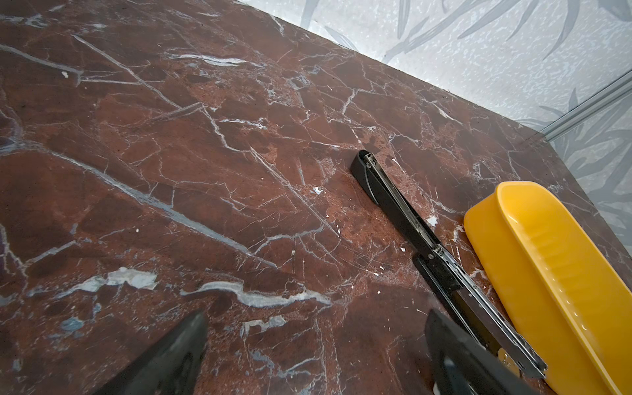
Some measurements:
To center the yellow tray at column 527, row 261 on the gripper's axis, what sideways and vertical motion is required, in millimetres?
242 millimeters to the right / 85 millimeters down.
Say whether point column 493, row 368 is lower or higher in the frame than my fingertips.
Lower.
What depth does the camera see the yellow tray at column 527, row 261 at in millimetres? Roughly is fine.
About 249 millimeters.
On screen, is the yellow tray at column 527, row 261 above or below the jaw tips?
Above.
